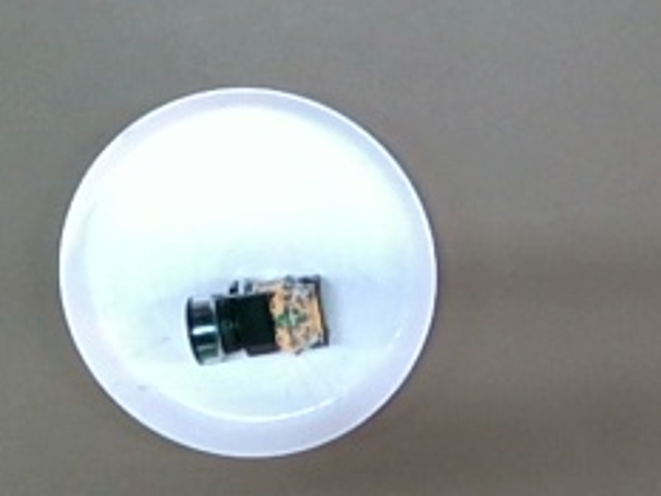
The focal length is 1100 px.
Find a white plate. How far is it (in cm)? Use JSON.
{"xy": [228, 185], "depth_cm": 54.5}
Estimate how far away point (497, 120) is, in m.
0.550
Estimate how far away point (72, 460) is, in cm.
57.4
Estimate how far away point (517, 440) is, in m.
0.578
